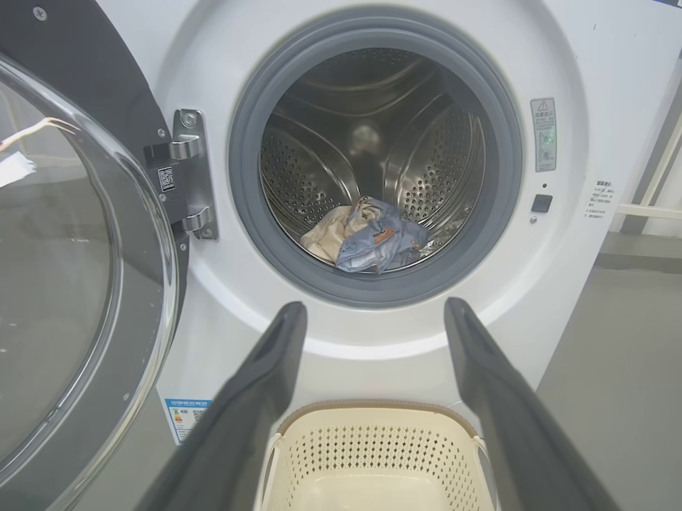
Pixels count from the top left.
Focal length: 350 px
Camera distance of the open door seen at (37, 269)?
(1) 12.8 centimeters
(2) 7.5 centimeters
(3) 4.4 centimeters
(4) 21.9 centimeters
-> (4) 21.9 centimeters
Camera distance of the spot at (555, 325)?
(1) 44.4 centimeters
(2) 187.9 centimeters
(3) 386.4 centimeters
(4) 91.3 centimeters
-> (1) 44.4 centimeters
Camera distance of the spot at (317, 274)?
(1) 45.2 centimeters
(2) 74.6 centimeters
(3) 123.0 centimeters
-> (1) 45.2 centimeters
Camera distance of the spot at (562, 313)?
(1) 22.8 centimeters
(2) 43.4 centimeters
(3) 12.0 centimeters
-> (2) 43.4 centimeters
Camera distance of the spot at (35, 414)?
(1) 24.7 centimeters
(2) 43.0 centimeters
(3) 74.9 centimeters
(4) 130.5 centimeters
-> (1) 24.7 centimeters
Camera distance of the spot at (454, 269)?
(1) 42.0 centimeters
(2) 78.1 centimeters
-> (1) 42.0 centimeters
